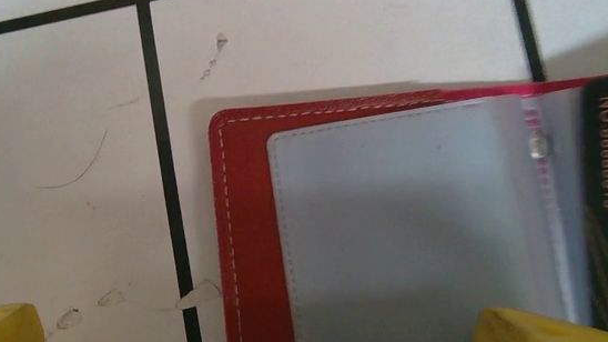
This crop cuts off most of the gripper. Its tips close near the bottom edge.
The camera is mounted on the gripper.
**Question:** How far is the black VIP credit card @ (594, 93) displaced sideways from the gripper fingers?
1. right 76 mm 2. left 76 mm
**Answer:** 1.

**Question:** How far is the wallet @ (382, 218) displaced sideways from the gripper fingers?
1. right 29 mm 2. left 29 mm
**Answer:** 1.

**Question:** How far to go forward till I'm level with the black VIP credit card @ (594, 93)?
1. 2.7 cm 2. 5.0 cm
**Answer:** 1.

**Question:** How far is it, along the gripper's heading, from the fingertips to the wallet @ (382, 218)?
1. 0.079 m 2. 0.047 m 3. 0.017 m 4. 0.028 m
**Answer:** 3.

